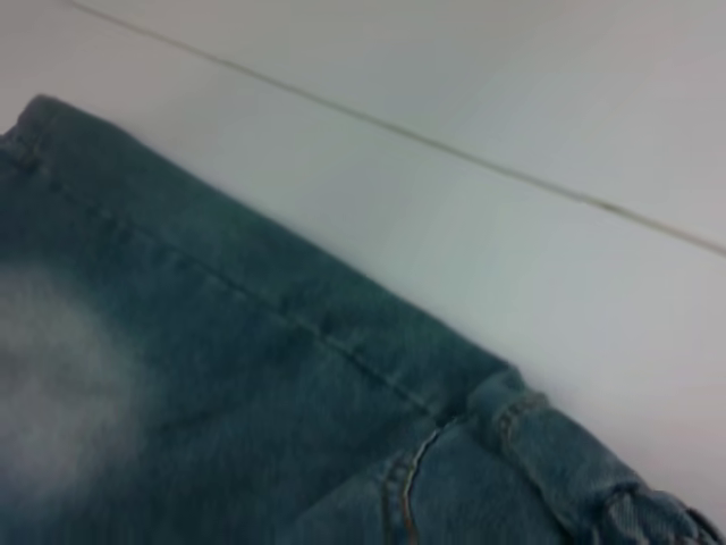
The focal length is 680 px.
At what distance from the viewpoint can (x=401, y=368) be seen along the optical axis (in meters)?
0.322

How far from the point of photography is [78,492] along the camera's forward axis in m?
0.294

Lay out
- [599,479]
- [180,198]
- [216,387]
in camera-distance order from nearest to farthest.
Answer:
[599,479] → [216,387] → [180,198]

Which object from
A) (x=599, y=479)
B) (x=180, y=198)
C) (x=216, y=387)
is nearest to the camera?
(x=599, y=479)

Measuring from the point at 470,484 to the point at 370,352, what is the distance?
0.272 feet

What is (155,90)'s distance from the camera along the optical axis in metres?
0.501

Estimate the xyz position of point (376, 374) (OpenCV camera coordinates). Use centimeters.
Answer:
(0.3, 4.7, 32.5)

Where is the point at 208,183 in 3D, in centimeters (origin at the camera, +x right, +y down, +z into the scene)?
(-10.3, -5.8, 43.7)

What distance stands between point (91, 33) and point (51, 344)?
0.309 meters

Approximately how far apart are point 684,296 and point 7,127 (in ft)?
1.493

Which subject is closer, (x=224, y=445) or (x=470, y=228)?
(x=224, y=445)

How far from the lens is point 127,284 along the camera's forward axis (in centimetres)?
38.4

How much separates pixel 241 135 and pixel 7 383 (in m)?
0.212

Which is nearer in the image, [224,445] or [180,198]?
[224,445]

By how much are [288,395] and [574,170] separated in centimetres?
21.5

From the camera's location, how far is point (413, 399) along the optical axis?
313mm

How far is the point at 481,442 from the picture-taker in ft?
0.943

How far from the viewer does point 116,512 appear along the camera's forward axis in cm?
28.8

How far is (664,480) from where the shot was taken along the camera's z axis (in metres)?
0.294

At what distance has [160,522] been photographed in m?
0.285

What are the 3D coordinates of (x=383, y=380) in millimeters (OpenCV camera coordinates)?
(6, 50, 322)

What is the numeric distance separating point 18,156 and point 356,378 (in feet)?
0.930

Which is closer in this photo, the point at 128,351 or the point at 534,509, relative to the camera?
the point at 534,509
